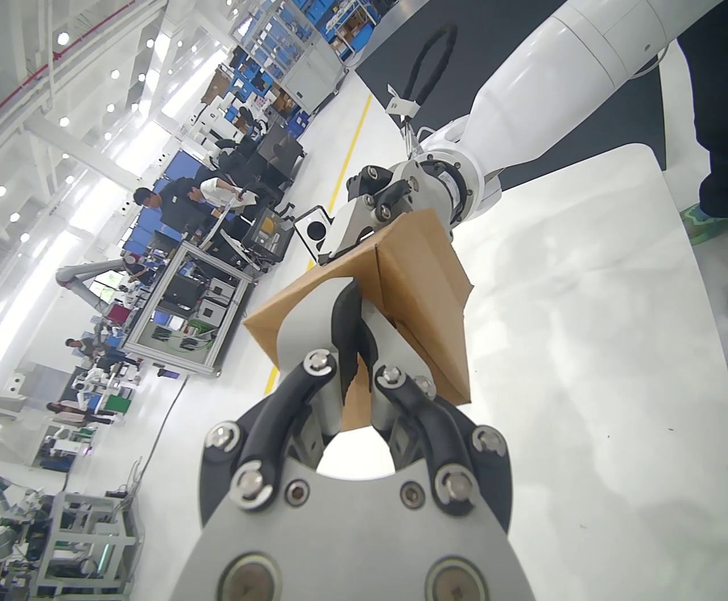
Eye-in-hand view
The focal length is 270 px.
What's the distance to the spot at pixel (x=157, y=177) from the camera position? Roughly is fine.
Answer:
Approximately 6.0 meters.
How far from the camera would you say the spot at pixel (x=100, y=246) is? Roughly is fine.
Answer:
6.0 meters from the camera.
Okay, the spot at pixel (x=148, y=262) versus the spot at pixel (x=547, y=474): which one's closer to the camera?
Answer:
It looks like the spot at pixel (x=547, y=474) is nearer.
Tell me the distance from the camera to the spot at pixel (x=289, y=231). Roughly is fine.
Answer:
Depth: 3.2 meters.
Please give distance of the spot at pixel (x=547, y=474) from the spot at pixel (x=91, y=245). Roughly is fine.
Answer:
Just about 8.5 meters.
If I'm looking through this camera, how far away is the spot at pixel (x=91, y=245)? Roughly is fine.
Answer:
Around 5.9 meters.
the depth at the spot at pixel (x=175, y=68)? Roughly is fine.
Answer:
6.0 meters, roughly.
